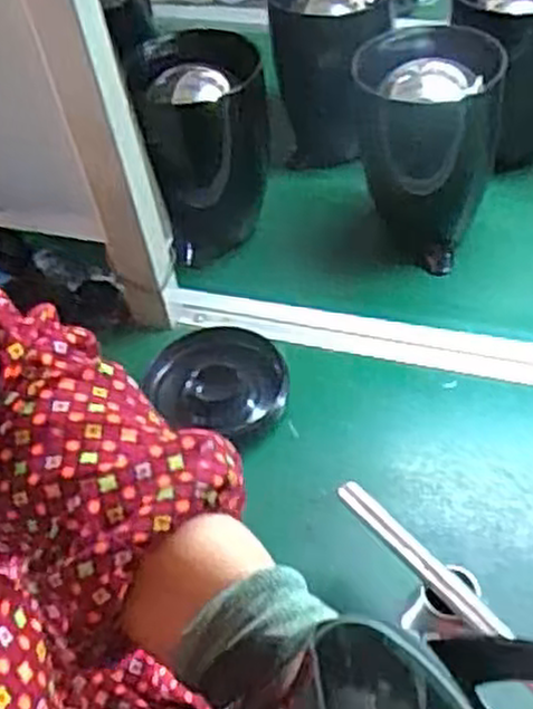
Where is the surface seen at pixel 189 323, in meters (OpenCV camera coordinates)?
(-0.073, -0.030, 0.813)

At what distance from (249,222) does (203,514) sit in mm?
522

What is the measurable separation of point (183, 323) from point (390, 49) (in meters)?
0.315

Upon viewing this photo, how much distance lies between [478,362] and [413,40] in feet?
0.995

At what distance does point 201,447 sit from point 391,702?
145 mm

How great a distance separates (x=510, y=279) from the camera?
2.613 feet

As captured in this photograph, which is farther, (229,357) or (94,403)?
(229,357)

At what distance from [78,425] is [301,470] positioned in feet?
1.022

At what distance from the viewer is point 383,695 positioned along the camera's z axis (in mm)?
315

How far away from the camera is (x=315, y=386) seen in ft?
2.450

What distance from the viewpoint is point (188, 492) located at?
37.3cm

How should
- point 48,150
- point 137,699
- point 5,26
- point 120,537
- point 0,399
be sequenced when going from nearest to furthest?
point 120,537 → point 0,399 → point 137,699 → point 5,26 → point 48,150

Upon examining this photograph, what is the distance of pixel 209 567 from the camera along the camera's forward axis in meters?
0.372

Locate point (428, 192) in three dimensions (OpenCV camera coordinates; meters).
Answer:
(0.160, -0.160, 0.836)

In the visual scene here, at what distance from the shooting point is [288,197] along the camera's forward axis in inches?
36.52

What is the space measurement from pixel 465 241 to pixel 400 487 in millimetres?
280

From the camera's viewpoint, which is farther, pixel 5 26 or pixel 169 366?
pixel 169 366

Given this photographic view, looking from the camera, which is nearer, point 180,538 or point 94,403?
point 180,538

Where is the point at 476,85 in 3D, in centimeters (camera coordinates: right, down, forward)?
(17.7, -22.7, 71.2)

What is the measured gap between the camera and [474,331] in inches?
29.86

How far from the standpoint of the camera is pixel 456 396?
2.387ft

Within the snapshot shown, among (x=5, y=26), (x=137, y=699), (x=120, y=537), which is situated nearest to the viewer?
(x=120, y=537)

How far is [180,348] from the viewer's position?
0.769 meters
